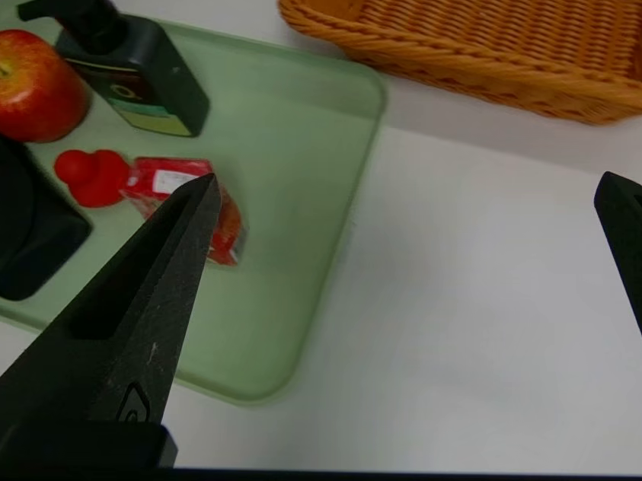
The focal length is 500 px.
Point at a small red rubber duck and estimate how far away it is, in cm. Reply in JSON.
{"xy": [94, 173], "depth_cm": 35.7}
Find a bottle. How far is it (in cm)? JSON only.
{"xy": [117, 48], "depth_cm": 30.3}
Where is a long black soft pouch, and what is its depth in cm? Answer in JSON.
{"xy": [19, 230], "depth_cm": 33.9}
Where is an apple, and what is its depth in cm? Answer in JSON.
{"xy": [19, 86], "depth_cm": 34.4}
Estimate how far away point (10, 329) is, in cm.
35.1
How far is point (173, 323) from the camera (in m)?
0.091
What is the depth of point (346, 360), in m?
0.331
